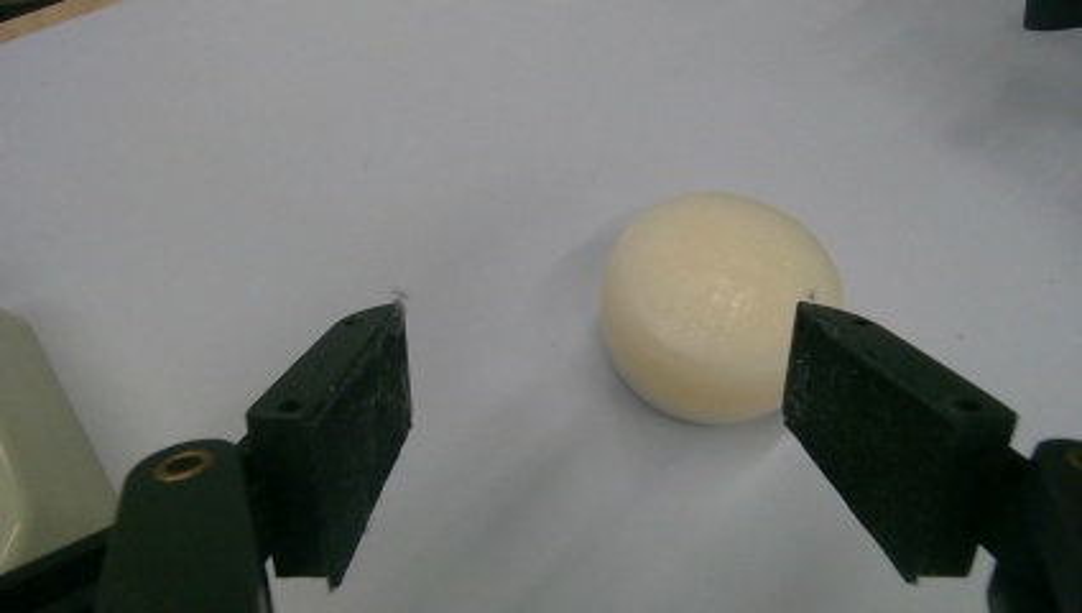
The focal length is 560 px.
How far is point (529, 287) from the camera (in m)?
0.191
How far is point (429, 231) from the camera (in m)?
0.206
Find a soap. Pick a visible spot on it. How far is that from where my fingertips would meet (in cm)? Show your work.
Where the fingertips would meet: pixel (588, 343), depth ≈ 11.4 cm
Soap: pixel (718, 261), depth ≈ 15.2 cm
Forward = object depth − fingertip depth = 15.2 − 11.4 = 3.8 cm
Right of the fingertips ≈ 3.9 cm
Down from the fingertips ≈ -2.0 cm
Total distance = √(forward² + right² + down²) = √(3.8² + 3.9² + (-2.0)²) = 5.8 cm
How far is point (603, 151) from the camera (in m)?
0.226
